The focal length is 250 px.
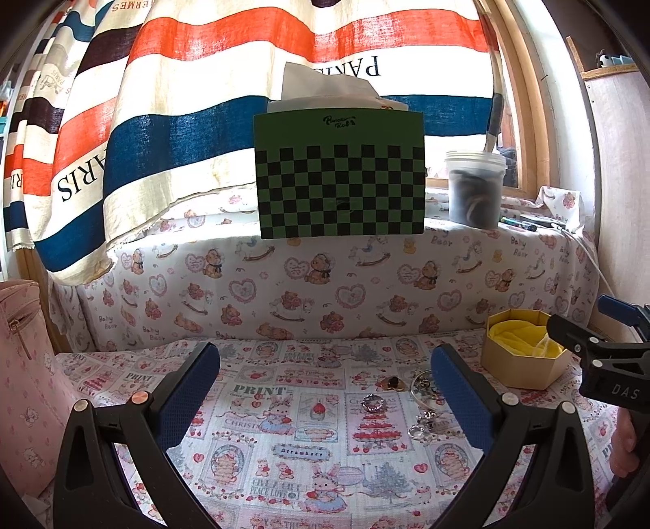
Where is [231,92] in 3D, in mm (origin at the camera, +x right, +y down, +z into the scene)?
(-102, -200, 212)

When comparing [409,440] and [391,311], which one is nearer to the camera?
[409,440]

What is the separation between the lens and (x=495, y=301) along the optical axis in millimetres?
297

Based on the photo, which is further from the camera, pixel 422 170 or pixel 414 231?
pixel 414 231

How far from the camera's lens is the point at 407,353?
0.276 metres

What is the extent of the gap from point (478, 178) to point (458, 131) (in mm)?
82

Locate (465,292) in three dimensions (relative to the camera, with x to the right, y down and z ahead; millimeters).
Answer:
(189, 28, 293)

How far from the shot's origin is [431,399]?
202 millimetres

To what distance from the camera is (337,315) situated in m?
0.307

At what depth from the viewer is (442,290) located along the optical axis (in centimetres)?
29.0

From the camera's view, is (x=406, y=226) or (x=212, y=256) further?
(x=212, y=256)

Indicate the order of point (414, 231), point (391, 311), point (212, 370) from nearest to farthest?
point (212, 370)
point (414, 231)
point (391, 311)

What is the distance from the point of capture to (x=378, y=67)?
0.258 meters

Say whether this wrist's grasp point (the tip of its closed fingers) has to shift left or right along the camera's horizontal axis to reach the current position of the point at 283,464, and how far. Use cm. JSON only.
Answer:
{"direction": "left", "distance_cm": 2.9}

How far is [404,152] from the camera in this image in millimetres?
219

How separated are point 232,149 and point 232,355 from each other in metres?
0.241

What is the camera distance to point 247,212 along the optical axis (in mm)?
370

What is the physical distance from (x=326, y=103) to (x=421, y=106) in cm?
15.7

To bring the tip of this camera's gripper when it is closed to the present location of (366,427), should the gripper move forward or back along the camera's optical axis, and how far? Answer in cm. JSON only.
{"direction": "forward", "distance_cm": 4.9}

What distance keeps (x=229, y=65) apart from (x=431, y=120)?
0.275 metres

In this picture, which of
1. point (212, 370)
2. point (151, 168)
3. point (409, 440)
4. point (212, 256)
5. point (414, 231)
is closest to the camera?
point (212, 370)

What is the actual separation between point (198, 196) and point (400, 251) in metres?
0.245

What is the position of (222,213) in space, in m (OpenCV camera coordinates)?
(-0.164, -0.094, 0.372)

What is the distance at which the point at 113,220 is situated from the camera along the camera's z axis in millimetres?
164

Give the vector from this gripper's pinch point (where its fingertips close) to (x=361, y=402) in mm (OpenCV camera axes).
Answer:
(35, 86, 76)

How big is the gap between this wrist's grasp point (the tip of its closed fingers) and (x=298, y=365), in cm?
15.1

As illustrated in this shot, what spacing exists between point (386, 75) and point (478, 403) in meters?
0.375
